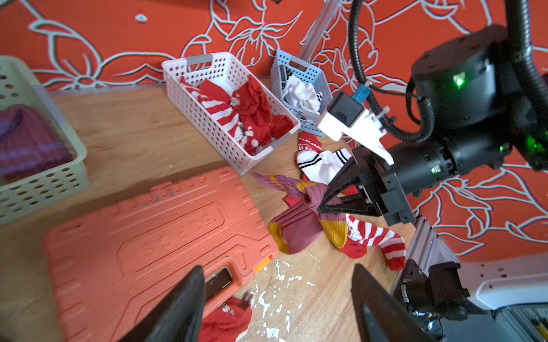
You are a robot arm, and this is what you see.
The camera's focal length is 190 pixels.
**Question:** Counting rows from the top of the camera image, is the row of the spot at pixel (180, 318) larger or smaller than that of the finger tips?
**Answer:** larger

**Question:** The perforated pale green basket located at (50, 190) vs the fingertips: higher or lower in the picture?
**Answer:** higher

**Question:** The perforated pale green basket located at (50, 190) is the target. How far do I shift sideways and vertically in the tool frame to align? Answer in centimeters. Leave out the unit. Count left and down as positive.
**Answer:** (+31.5, +6.2)

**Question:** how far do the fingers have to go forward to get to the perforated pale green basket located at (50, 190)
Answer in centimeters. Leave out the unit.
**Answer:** 16.1

